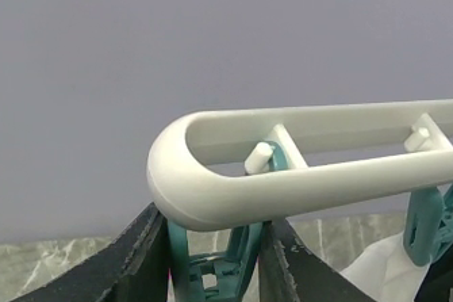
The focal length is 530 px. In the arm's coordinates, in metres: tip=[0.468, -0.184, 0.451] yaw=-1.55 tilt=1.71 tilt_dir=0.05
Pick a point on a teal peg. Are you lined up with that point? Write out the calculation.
Teal peg: pixel (215, 283)
Spot straight below the gripper: (217, 215)
Gap right in the image ≈ 0.002 m
Gap up in the image ≈ -0.020 m
Image right, in the arm's axes = (cos(yaw), sin(yaw)) = (cos(-1.55), sin(-1.55)) = (0.021, -1.000)
Image up, in the arm's axes = (-sin(yaw), cos(yaw)) = (1.000, 0.021)
Move = gap right · image right + gap up · image up = 0.002 · (0.021, -1.000) + (-0.020) · (1.000, 0.021) = (-0.020, -0.002) m
New position = tip + move = (0.468, -0.184) + (-0.020, -0.002) = (0.448, -0.186) m
Length of the move = √((-0.020)² + (-0.002)²) = 0.02010 m
Lined up (within 0.02 m)? 0.02010 ≥ 0.02, so no
